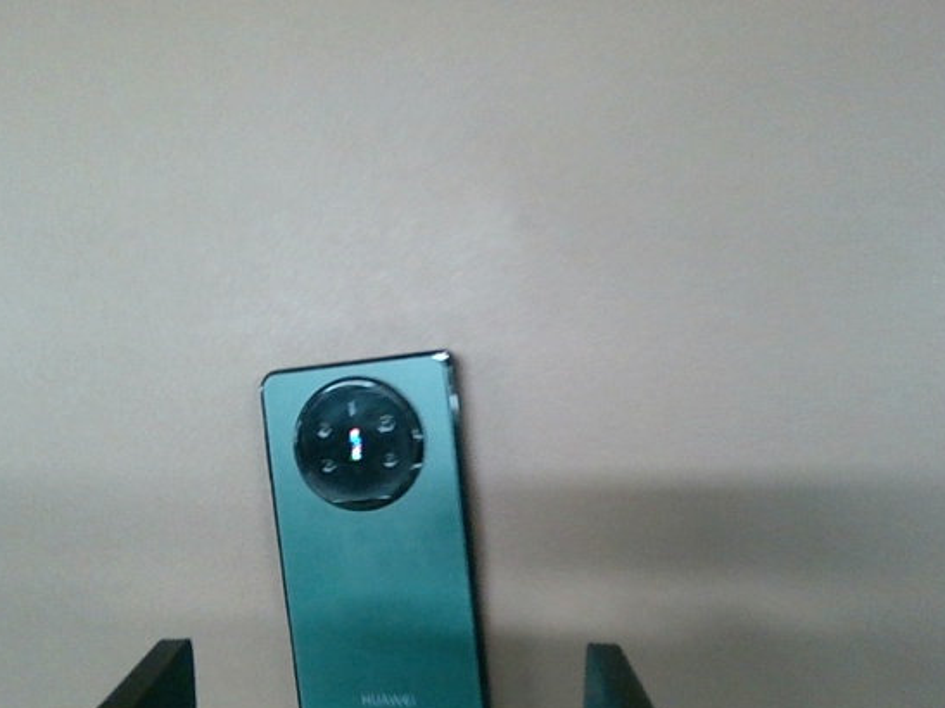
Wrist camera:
| side offset from the jaws to the phone at (363, 456) | 0.6 inches to the left |
| Wrist camera up/down from the gripper axis toward the phone at (363, 456) | up |
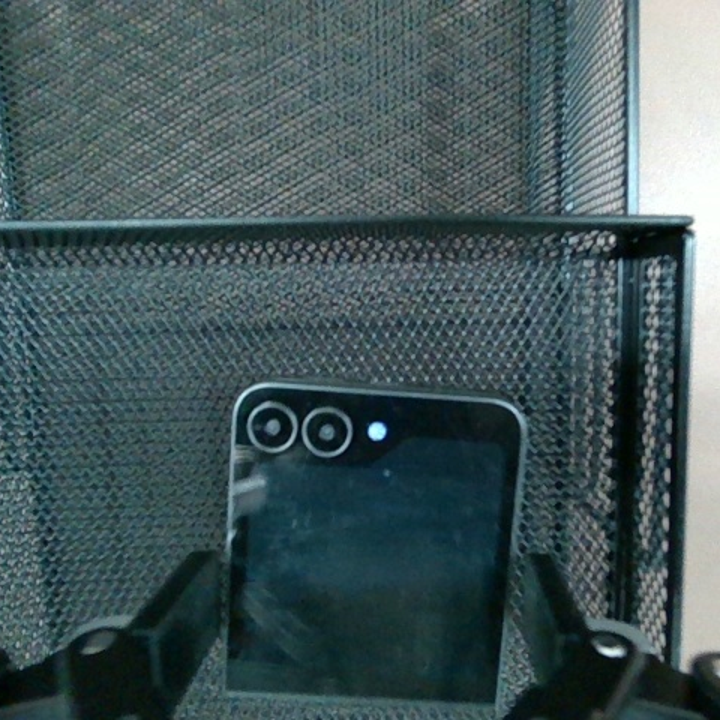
| Wrist camera up/down from the gripper axis toward the phone at (372, 498) | up |
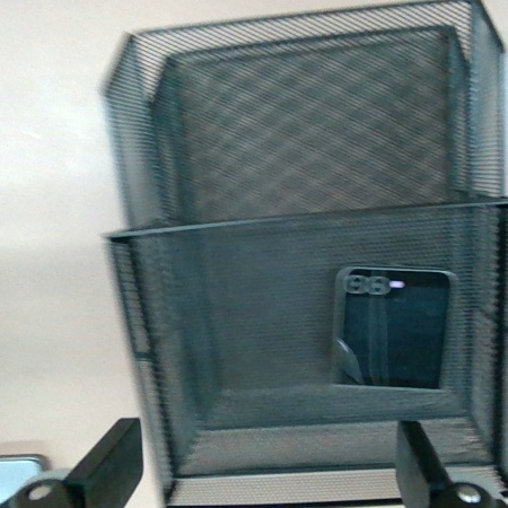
| Wrist camera up/down from the gripper axis toward the phone at (391, 309) | up |
